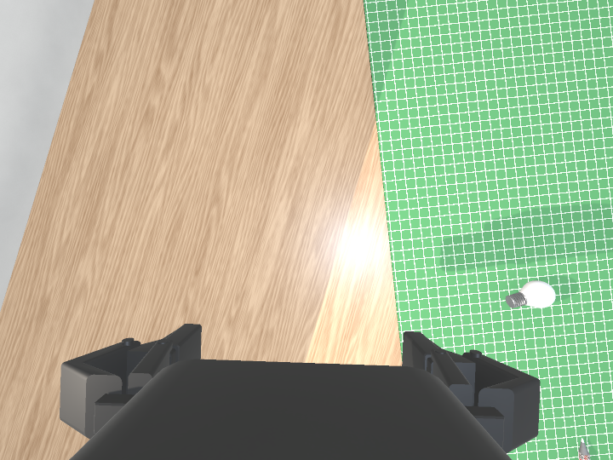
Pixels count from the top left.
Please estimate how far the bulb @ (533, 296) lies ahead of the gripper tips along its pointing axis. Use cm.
Approximately 10.7 cm
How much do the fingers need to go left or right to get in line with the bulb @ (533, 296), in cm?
20.3 cm to the right
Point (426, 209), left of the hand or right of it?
Right
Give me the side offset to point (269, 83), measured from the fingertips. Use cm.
3.3 cm to the left
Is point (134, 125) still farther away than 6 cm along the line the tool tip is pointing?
Yes
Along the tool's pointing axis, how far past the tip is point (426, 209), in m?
Approximately 0.129 m
